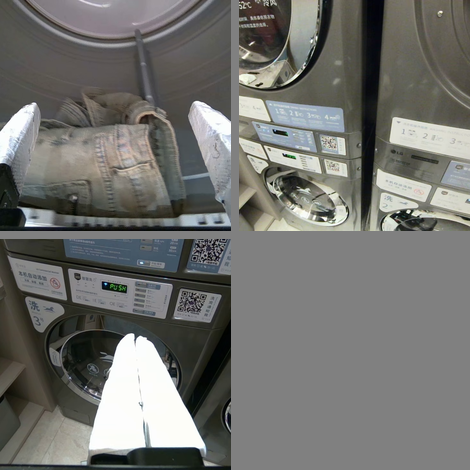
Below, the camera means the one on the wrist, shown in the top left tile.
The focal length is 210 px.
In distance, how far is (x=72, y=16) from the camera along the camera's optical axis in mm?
603

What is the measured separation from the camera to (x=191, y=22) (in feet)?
1.93

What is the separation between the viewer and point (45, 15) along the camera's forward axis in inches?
23.01

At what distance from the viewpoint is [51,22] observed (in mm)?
593

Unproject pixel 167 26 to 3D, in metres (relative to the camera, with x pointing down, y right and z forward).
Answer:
(-0.251, 0.144, 0.598)

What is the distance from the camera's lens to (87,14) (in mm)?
603

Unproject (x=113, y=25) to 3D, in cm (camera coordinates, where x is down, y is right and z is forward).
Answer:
(-26.8, -0.8, 61.9)

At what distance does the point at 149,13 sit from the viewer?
0.59 m

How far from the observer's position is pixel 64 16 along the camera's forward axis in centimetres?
60.1

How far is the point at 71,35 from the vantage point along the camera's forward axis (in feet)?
1.98

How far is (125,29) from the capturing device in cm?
62.3
